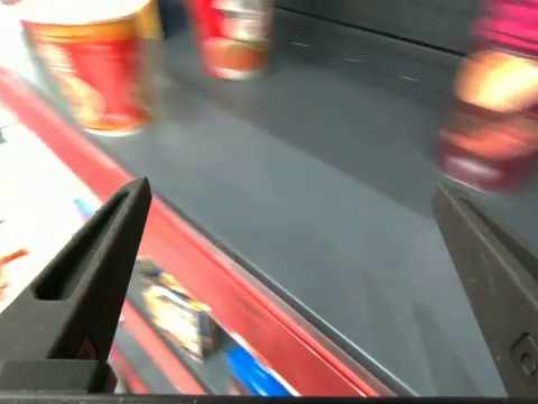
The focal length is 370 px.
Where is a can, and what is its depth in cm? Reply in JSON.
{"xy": [232, 21], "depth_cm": 43.3}
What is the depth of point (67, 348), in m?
0.07
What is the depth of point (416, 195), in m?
0.31
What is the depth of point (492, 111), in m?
0.28
